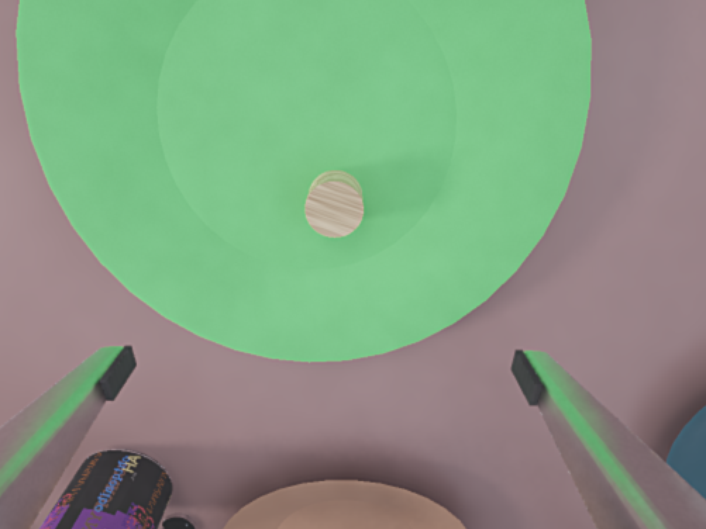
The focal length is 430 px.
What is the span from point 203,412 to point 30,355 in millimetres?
124

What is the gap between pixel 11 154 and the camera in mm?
229

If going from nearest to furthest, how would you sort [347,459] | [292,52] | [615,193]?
[292,52] → [615,193] → [347,459]

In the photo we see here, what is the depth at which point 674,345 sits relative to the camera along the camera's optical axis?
285mm

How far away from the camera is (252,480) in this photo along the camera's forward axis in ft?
1.13

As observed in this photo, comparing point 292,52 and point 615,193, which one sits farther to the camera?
point 615,193

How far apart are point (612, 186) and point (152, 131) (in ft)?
0.81

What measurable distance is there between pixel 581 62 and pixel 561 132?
0.098 ft

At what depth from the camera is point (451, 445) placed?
0.33 meters

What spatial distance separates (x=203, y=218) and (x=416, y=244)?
0.12 m

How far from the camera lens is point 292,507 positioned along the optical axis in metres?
0.35

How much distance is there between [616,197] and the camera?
0.792ft

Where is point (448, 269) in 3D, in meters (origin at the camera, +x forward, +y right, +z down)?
(0.245, 0.054, 0.003)

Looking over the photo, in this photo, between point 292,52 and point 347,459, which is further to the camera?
point 347,459

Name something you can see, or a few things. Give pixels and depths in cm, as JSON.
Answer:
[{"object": "key", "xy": [176, 525], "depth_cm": 36.4}, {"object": "cylinder", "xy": [334, 204], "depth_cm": 21.4}, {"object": "plate", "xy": [295, 87], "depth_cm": 21.2}]

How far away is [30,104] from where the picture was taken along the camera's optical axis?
19.8 centimetres

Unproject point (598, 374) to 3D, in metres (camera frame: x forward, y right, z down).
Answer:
(0.296, 0.167, 0.076)

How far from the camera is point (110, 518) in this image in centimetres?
27.9
